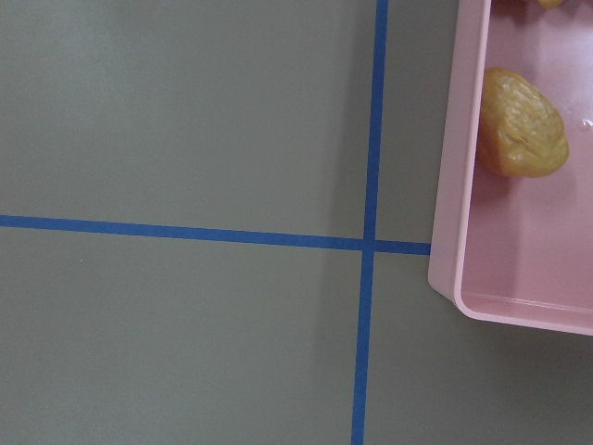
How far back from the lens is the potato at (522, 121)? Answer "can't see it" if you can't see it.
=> 31.1 cm
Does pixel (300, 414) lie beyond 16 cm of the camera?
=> Yes
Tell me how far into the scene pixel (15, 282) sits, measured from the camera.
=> 37.8 cm
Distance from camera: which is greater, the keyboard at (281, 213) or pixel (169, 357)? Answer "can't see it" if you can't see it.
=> can't see it
